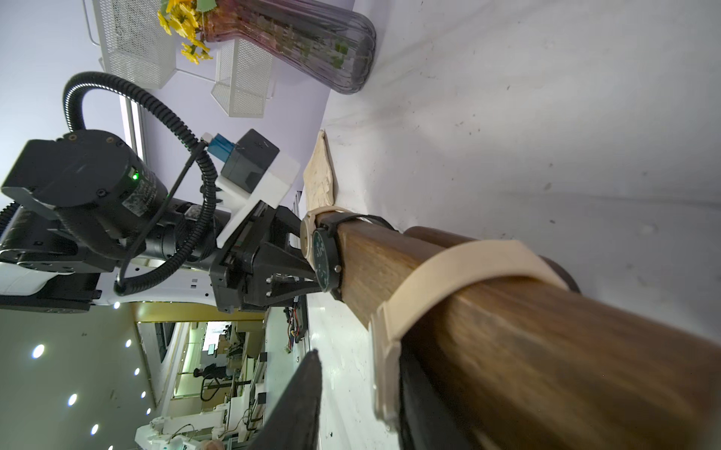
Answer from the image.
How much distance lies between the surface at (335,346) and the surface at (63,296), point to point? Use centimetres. Close to 39.9 centimetres.
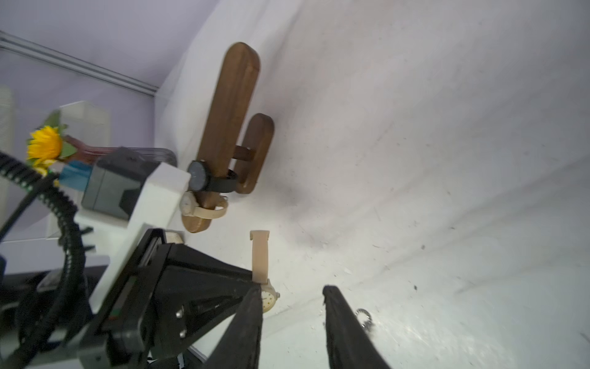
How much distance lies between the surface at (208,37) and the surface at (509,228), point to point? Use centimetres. Close to 61.0 centimetres.
